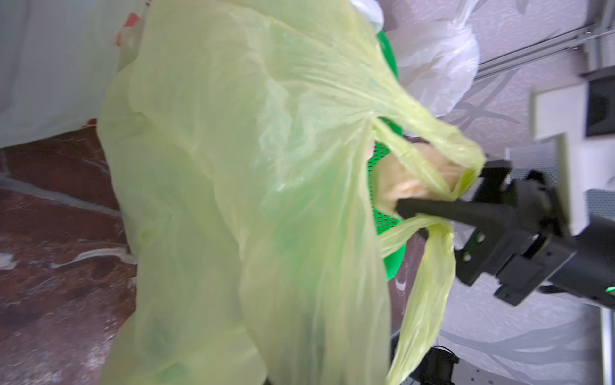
**More than 70 cm between the camera and pixel column 443, row 86? Return a boolean.**
false

**Report the point-to-point distance between pixel column 514, row 26 and pixel column 419, row 36. [cm] Round it.**
42 cm

**Kindly provide the distance between pixel column 443, row 86 and pixel column 66, row 260. [cm] Round it.**
55 cm

**Kindly provide the distance between pixel column 544, row 237 and pixel column 133, row 265. [cm] Round it.**
33 cm

**How far is pixel column 104, row 289 from where the picture was taken, in cm? Round it.**
19 cm

